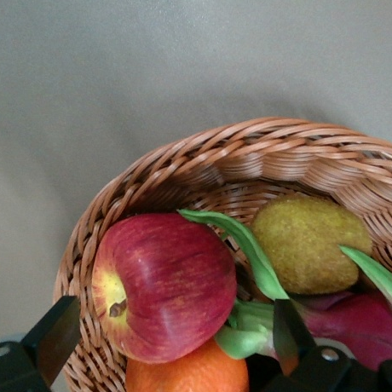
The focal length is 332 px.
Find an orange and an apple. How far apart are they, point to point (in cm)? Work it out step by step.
Orange: at (188, 369), depth ≈ 16.9 cm
Apple: at (165, 287), depth ≈ 13.8 cm
Gap in the image plane ≈ 5.2 cm
Depth gap = 16.9 − 13.8 = 3.1 cm
Straight-line distance = √(gap in the image plane² + depth gap²) = √(5.2² + 3.1²) = 6.1 cm
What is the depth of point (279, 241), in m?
0.172
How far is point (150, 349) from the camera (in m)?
0.143
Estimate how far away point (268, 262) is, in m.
0.165
